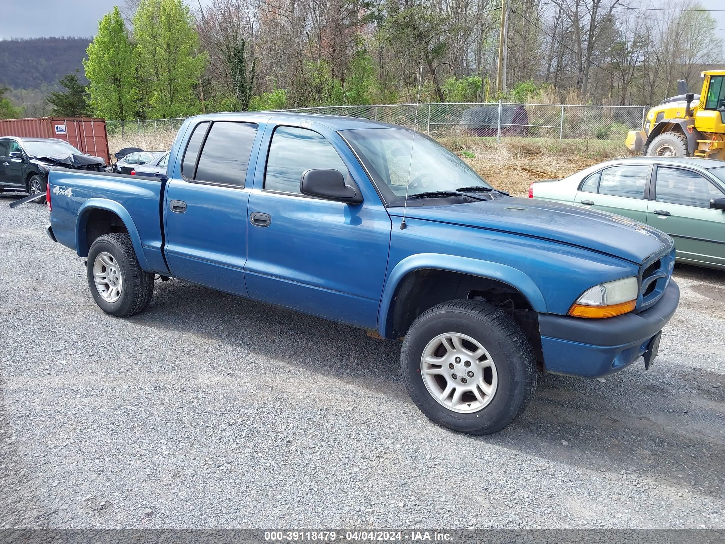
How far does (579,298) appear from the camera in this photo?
10.3 feet

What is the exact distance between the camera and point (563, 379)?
4449 mm

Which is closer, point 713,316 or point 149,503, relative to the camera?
point 149,503

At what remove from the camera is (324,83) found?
126 ft

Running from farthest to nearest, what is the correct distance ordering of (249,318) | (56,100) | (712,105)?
(56,100)
(712,105)
(249,318)

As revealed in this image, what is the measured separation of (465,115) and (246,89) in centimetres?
1590

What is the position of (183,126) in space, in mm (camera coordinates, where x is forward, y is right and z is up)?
(5094, -1568, 1277)

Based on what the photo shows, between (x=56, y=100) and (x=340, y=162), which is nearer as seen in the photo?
(x=340, y=162)

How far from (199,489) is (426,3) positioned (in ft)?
115

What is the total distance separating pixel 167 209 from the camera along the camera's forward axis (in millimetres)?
4910

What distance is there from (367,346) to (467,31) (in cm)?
3375

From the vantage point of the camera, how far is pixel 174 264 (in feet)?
16.3

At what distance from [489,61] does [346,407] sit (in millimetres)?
45416

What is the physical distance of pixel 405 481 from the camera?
121 inches

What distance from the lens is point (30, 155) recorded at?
15102mm

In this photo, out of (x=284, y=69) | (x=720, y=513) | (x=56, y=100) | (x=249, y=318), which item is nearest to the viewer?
(x=720, y=513)

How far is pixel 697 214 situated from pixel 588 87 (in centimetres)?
4526

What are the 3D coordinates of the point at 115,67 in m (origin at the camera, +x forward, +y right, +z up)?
(44.97, -19.10, 15.78)

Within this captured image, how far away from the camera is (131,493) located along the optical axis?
2.93 m

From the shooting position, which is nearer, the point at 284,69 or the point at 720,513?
the point at 720,513

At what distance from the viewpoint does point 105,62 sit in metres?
44.4

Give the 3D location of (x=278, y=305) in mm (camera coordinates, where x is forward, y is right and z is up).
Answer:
(4441, -643, -257)

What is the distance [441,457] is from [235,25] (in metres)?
49.1
